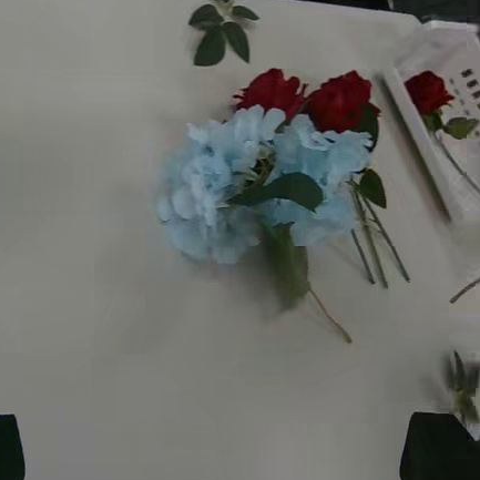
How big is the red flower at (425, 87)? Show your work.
Real size ≈ 7.6 cm
Edges: (417, 74), (439, 110)
Size in pixels = √((439 − 417)² + (110 − 74)²) = 42 px
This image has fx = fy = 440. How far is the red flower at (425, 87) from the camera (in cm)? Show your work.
Distance from the camera = focal length × real size ÷ size in pixels = 440 × 7.6 ÷ 42 = 79.6 cm
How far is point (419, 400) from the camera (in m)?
0.567
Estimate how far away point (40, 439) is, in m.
0.299
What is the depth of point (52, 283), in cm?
33.9
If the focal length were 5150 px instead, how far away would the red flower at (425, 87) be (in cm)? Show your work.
Distance from the camera = focal length × real size ÷ size in pixels = 5150 × 7.6 ÷ 42 = 931.9 cm
